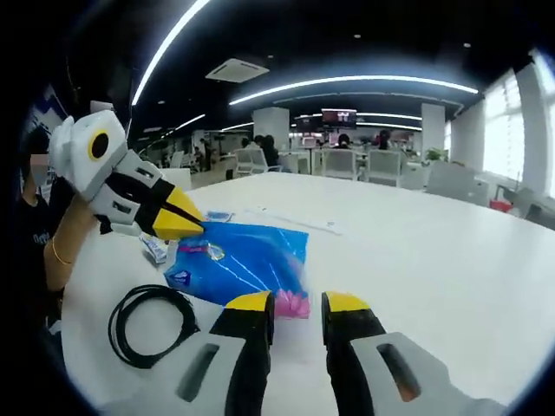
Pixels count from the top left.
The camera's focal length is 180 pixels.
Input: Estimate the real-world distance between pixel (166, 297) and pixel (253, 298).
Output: 19.2cm
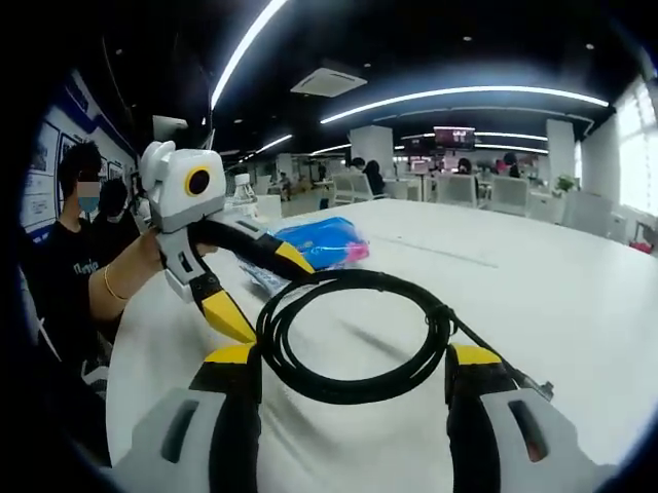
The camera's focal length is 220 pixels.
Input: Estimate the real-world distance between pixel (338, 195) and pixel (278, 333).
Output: 350.7cm
